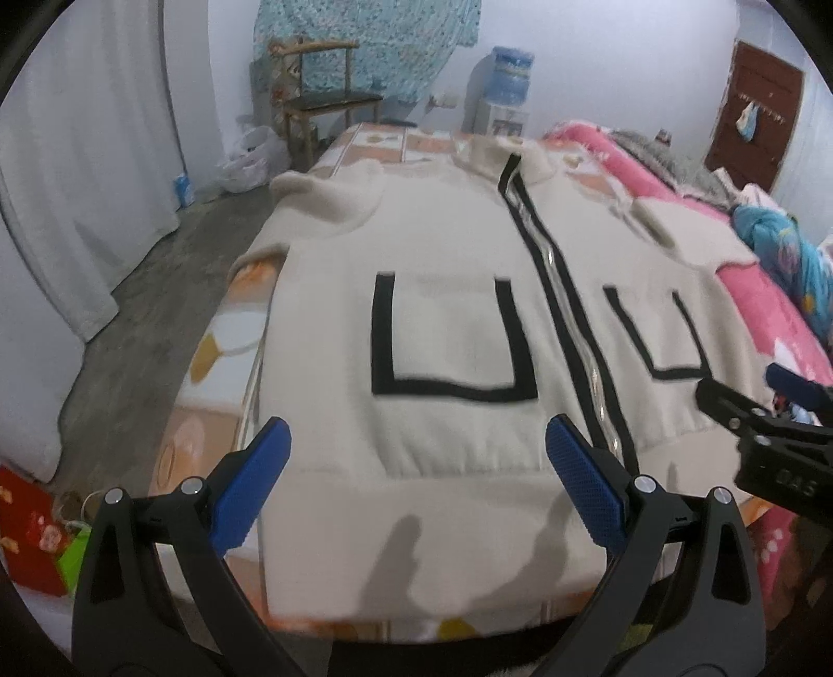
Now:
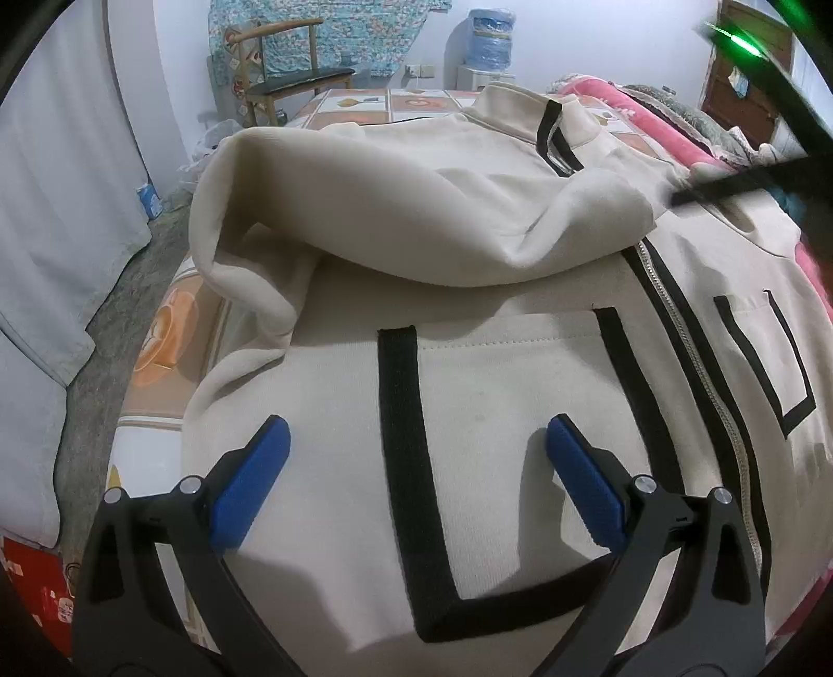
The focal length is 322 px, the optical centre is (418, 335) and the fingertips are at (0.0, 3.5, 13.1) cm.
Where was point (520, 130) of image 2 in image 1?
[489, 173]
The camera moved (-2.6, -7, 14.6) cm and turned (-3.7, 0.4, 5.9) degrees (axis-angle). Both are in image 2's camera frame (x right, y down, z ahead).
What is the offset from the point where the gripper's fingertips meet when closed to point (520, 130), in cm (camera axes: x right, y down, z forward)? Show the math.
In image 1: (489, 173)
Lens distortion: too large to triangulate
Depth by eye: about 24.4 cm
Right of the camera: about 9.5 cm
Down from the camera: about -19.0 cm
From the fingertips = (right, down, depth) - fingertips = (9.5, -19.0, 24.4) - (0.0, 3.5, 13.1) = (9.5, -22.5, 11.3) cm
Would closing now pinch that exact spot? no
